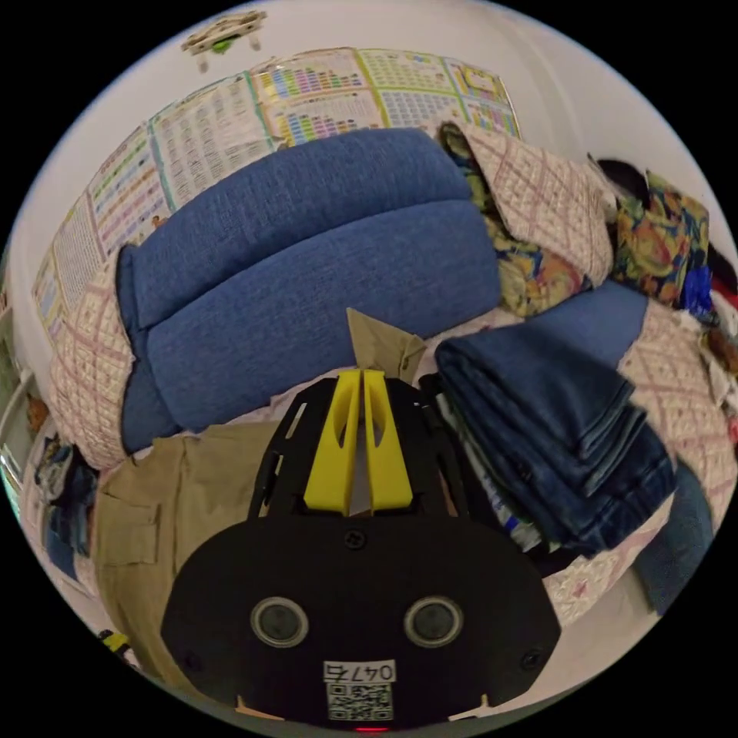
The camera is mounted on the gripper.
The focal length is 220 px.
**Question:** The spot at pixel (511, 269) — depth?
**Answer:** Around 892 mm

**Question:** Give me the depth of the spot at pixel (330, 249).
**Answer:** Around 714 mm

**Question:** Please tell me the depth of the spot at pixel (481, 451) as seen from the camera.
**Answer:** Around 419 mm

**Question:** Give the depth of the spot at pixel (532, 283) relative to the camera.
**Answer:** Around 877 mm

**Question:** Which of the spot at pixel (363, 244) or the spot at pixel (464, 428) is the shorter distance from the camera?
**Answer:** The spot at pixel (464, 428)

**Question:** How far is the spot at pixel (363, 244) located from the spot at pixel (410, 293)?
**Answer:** Around 252 mm

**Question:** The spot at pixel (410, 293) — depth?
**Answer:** Around 789 mm

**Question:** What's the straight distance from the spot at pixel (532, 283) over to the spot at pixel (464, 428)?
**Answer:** Around 929 mm

